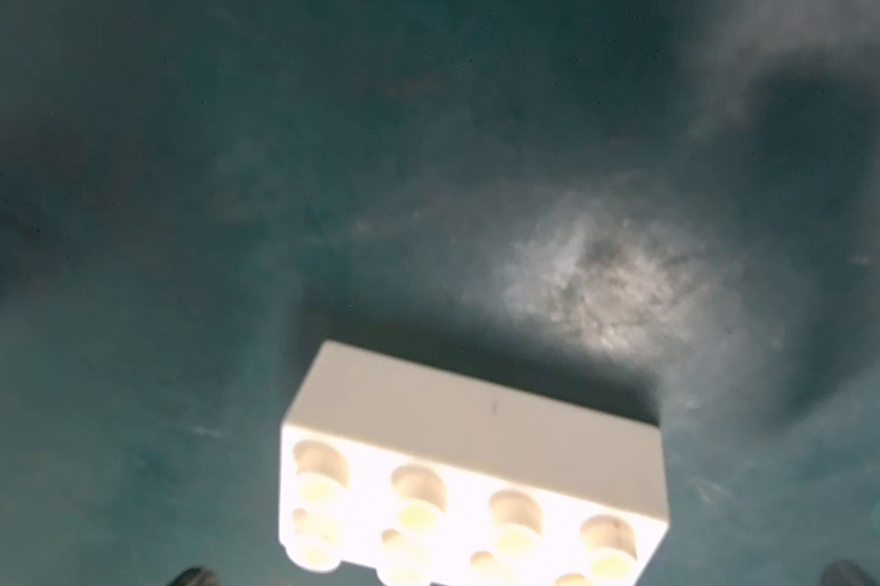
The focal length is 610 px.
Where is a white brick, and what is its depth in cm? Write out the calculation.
Location: (469, 488)
Opposite edges: (281, 444), (659, 543)
Size in pixels = √((659 − 281)² + (543 − 444)²) = 391 px
Real size ≈ 6.5 cm
Distance from the camera = focal length × real size / size in pixels = 610 × 6.5 / 391 = 10.1 cm
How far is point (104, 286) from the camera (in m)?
0.11
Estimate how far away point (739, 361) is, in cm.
10.7
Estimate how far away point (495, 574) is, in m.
0.11
